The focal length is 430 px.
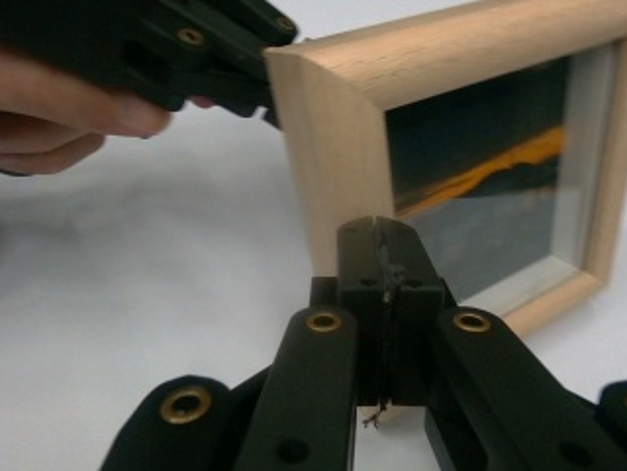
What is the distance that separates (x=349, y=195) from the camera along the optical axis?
0.094 m

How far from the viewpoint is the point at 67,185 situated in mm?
235

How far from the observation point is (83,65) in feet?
0.368

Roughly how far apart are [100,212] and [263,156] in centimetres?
9.2

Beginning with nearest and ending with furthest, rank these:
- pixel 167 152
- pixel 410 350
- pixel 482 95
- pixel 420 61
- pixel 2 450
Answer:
1. pixel 410 350
2. pixel 420 61
3. pixel 482 95
4. pixel 2 450
5. pixel 167 152

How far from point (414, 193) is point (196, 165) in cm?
15.2

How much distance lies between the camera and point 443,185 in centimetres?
13.6

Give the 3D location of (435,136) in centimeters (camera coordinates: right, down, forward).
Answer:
(3.7, -3.0, 12.7)

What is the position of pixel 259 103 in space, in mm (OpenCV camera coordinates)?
(-17, -41, 133)

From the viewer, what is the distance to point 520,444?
0.045 meters

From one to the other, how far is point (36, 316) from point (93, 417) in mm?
55

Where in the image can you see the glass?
(492,197)

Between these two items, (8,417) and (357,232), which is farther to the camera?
(8,417)

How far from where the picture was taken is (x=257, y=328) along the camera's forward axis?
18.1 centimetres

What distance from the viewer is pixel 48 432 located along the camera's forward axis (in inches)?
6.11

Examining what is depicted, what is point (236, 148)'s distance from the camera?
256 mm

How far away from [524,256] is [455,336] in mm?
116

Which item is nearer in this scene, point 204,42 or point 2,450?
point 204,42
